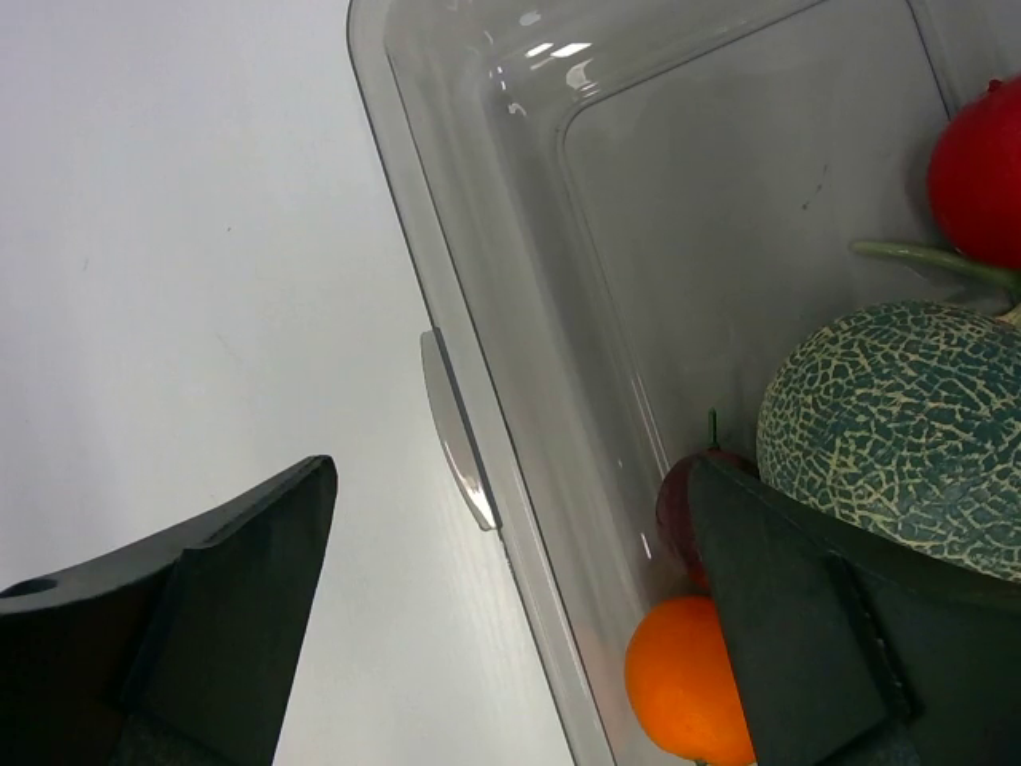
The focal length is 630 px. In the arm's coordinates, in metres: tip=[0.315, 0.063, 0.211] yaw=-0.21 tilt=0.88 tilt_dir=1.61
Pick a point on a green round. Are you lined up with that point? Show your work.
Green round: at (890, 414)
Where the gripper would land if lowered vertically: (620, 416)
Offset right in the image ≈ 0.102 m
Offset up in the image ≈ 0.010 m
Image right, in the arm's axes = (cos(yaw), sin(yaw)) = (cos(-0.21), sin(-0.21)) = (0.978, -0.208)
Image up, in the arm's axes = (-sin(yaw), cos(yaw)) = (0.208, 0.978)
Move = offset right × image right + offset up × image up = 0.102 × (0.978, -0.208) + 0.010 × (0.208, 0.978) = (0.102, -0.011) m
New position = tip + move = (0.315, 0.063) + (0.102, -0.011) = (0.417, 0.052) m
Length of the move = √(0.102² + (-0.011)²) = 0.103 m
Lined up (within 0.02 m)? 0.103 ≥ 0.02, so no
